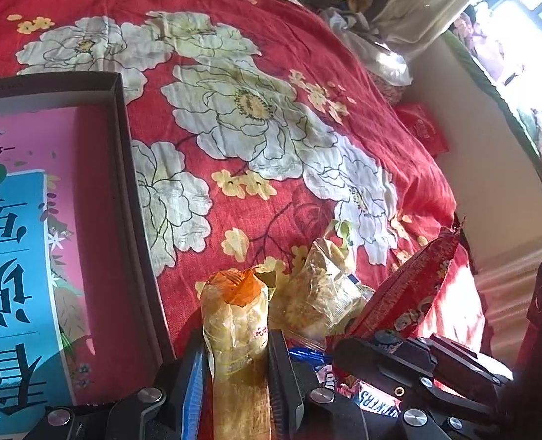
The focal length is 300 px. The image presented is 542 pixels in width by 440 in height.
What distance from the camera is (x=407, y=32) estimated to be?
4.346ft

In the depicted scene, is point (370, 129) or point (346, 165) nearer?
point (346, 165)

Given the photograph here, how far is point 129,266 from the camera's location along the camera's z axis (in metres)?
0.168

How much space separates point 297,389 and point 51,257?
156mm

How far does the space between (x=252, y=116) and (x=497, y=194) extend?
1.504m

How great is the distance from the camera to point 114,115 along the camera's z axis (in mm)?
198

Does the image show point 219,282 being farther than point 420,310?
No

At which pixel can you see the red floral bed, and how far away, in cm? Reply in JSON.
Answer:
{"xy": [295, 84], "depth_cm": 34.8}

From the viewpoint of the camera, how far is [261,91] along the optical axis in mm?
307

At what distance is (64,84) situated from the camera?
0.585 feet

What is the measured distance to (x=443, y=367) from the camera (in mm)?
151

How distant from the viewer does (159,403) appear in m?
0.068

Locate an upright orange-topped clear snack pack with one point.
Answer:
[237, 365]

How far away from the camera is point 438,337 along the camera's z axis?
17.4 cm

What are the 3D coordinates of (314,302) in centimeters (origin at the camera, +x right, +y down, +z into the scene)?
(3.0, 5.4, 19.6)

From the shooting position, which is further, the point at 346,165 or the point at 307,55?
the point at 307,55

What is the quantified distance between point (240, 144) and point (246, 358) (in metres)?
0.196

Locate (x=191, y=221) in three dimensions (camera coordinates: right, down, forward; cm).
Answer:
(-5.4, 0.1, 20.4)

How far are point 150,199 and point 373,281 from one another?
210 mm
